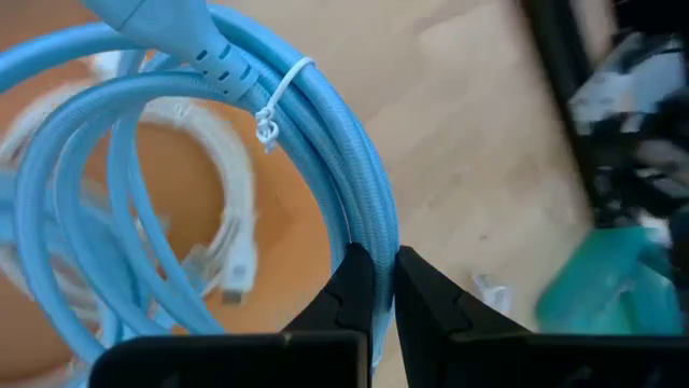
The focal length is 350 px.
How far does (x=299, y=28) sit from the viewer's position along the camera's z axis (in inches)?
10.03

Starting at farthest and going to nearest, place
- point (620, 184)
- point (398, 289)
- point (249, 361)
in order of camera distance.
point (620, 184) → point (398, 289) → point (249, 361)

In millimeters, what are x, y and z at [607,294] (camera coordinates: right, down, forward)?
(304, 113, 402)

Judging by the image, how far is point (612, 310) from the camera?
49.9cm

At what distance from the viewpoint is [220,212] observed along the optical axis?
0.234m

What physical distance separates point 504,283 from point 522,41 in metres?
0.265

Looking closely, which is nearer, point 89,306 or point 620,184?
point 89,306

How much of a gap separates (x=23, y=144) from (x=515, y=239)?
42.0 centimetres

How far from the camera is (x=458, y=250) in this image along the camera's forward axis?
0.345 metres

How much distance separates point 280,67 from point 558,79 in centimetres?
41.3

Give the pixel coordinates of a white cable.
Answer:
[233, 248]

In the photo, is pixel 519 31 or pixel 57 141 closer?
pixel 57 141

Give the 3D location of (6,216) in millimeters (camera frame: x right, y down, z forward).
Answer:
(-180, 10, 183)

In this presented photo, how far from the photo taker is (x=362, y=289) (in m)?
0.075

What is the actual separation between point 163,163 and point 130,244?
0.091m

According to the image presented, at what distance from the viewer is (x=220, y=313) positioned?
239mm

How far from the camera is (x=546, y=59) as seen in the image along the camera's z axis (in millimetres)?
393

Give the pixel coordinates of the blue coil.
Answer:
(370, 243)

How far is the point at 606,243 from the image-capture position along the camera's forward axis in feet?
1.485
